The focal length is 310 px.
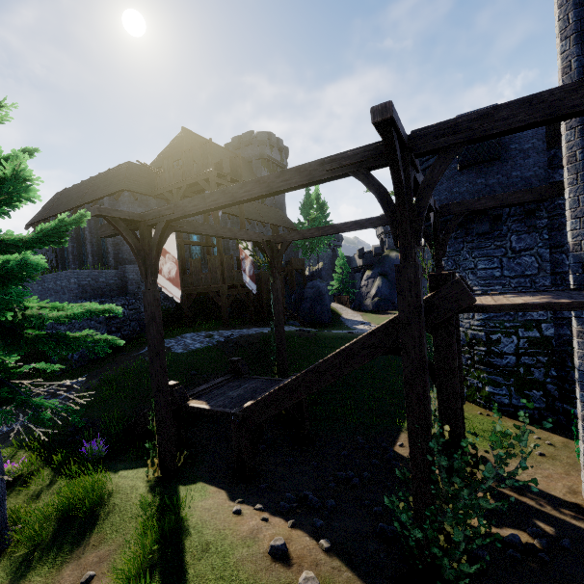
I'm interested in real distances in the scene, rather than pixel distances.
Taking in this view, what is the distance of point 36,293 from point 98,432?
17059mm

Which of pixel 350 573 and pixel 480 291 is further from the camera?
pixel 480 291

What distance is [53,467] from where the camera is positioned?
29.5 ft

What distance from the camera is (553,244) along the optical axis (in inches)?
447

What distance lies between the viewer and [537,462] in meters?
8.95

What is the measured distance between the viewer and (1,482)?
6.67 m

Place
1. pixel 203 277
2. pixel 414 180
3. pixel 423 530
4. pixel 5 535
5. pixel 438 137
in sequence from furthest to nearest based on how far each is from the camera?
pixel 203 277
pixel 5 535
pixel 414 180
pixel 423 530
pixel 438 137

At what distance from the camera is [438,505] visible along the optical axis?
463 centimetres

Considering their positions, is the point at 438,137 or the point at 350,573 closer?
the point at 438,137

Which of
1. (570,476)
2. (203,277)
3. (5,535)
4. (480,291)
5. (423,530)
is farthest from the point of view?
(203,277)

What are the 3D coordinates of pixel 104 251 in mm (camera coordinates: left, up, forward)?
(15396, 3406, 25558)

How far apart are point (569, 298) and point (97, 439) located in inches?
484

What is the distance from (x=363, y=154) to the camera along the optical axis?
15.7 ft

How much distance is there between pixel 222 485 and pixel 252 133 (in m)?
47.6

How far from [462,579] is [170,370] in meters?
12.9

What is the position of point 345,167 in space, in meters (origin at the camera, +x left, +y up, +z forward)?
(-0.87, 2.03, 4.99)

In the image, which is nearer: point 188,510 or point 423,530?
point 423,530

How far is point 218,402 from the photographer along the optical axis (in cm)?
935

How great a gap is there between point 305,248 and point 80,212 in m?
38.5

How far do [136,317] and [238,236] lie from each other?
15.0m

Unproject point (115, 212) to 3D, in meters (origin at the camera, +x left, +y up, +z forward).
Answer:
(3.93, 1.78, 6.92)

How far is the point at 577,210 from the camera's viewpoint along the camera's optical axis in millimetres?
6745

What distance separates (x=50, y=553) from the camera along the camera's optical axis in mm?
6119
